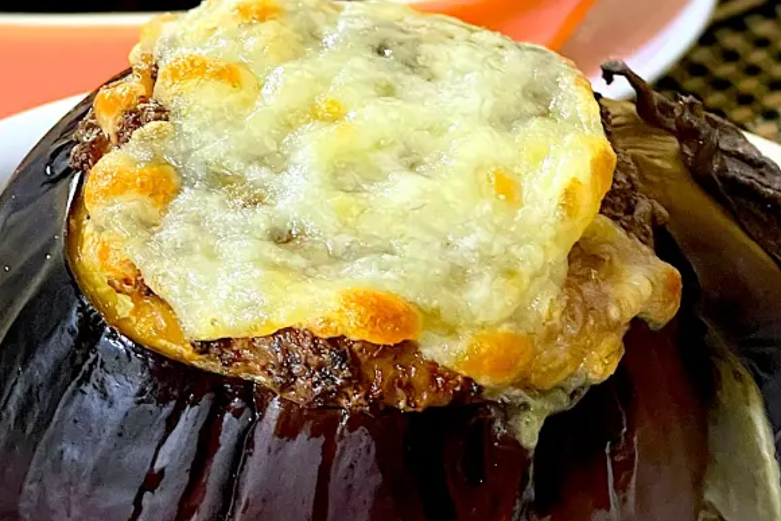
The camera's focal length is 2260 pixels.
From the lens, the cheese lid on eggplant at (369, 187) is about 10.4 in away.
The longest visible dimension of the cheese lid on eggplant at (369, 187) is 2.8 in.
